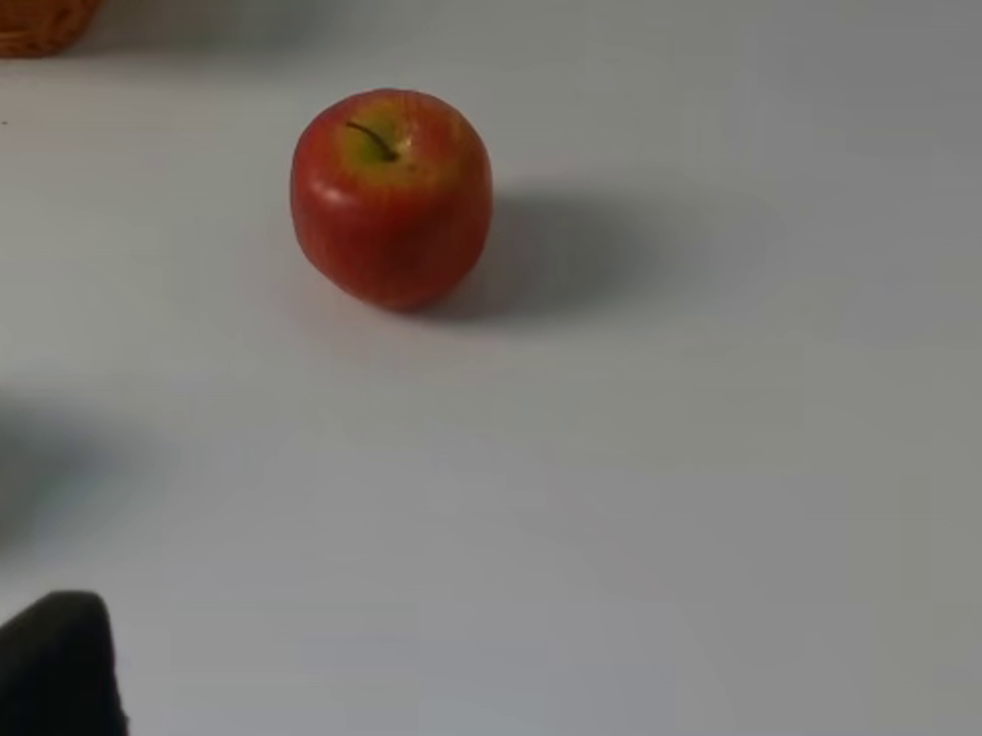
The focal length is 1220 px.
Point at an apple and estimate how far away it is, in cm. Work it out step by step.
Pixel: (389, 195)
Endpoints: (391, 89), (391, 309)
Span in the image = 309 − 89 = 220 px
Actual span ≈ 8.5 cm
Distance = focal length × actual span / span in the image = 1220 × 8.5 / 220 = 47.1 cm
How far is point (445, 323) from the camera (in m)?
0.491
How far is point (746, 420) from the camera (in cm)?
47.4
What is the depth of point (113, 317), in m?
0.479
